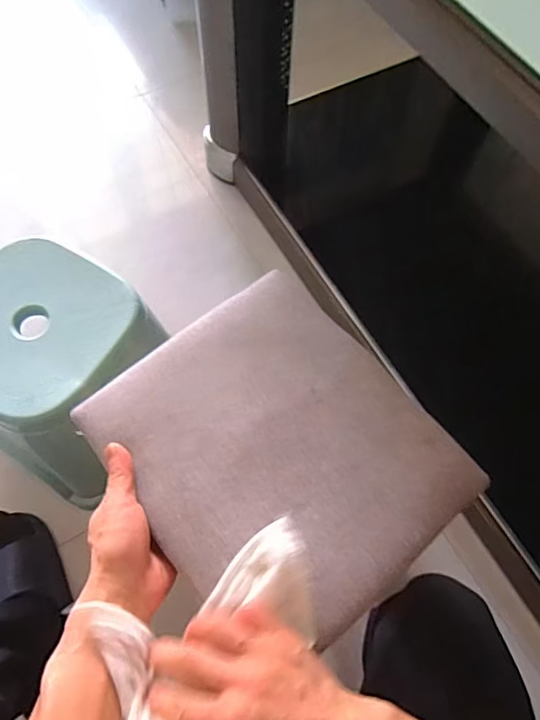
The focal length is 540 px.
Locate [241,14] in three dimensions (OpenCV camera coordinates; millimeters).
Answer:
(-41, -493, 766)

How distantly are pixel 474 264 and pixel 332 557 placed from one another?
800 millimetres

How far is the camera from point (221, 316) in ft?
1.809

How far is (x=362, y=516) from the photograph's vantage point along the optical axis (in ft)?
1.519

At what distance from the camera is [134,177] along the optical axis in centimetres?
112.3

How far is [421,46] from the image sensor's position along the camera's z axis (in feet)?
1.419

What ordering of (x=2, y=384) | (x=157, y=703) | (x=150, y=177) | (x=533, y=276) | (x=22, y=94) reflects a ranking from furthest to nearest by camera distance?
(x=22, y=94) > (x=150, y=177) > (x=533, y=276) > (x=2, y=384) > (x=157, y=703)

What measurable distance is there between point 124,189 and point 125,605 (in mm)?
909

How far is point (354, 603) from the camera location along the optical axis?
17.23 inches

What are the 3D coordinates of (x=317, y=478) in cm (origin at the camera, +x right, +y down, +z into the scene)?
(4.2, 10.6, 47.8)

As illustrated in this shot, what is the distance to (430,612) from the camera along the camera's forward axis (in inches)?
24.45

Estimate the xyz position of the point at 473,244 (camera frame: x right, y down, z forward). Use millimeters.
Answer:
(402, -230, 1063)

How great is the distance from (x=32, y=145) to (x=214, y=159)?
1.635ft

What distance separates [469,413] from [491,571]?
421 millimetres

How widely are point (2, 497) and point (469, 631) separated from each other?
67.0cm

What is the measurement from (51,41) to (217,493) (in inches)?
67.00

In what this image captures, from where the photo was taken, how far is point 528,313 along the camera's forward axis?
97.7 cm

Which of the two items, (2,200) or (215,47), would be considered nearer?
(215,47)

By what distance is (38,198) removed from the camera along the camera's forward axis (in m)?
1.132

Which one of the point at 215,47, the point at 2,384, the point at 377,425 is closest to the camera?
the point at 377,425

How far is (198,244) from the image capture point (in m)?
1.017

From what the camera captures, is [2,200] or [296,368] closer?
[296,368]

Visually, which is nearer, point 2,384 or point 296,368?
point 296,368
